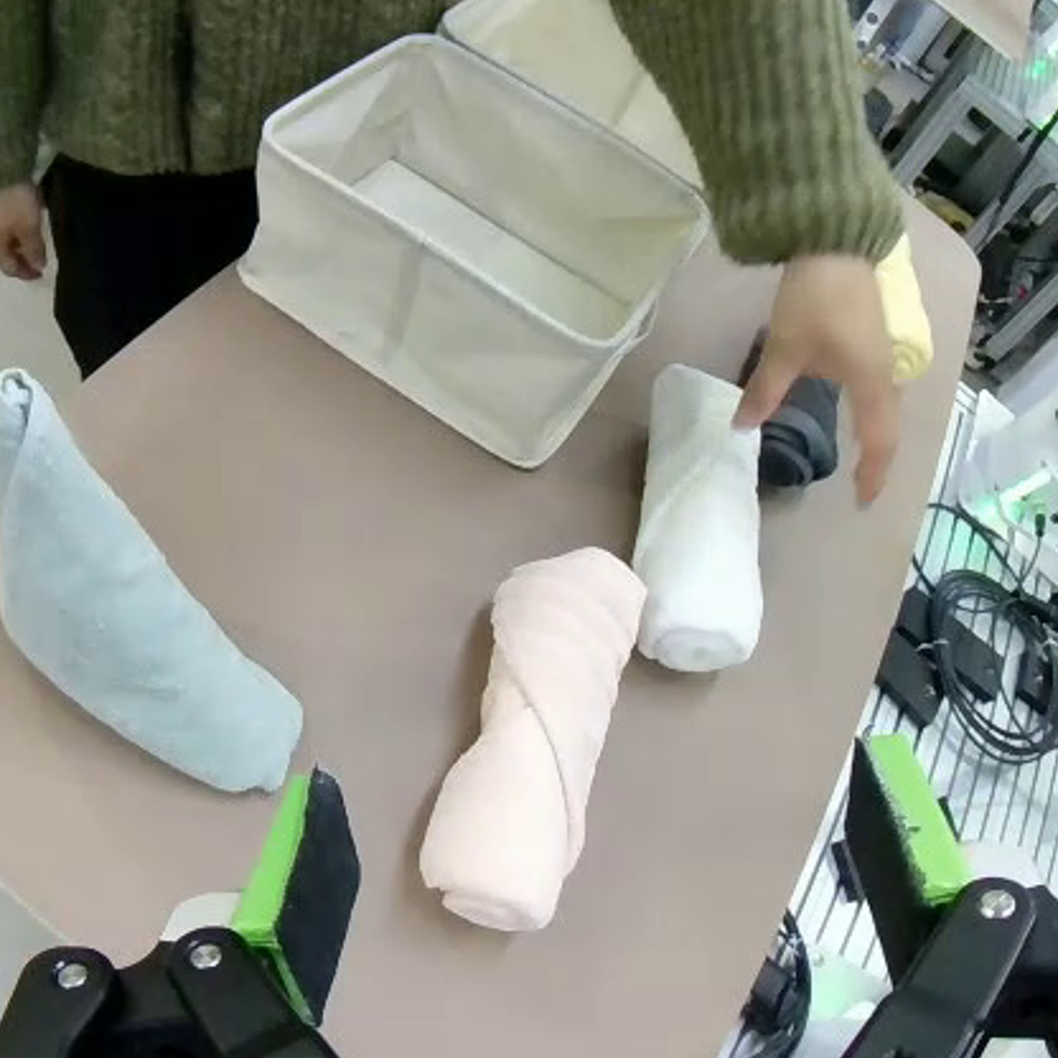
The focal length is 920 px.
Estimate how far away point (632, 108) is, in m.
0.87
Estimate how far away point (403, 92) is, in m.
0.70
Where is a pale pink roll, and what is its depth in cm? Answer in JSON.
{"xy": [502, 843], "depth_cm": 45.7}
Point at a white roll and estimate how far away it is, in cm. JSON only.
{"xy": [695, 558], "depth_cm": 59.1}
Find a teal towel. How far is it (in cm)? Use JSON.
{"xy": [95, 609], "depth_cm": 40.2}
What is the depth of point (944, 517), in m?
1.02
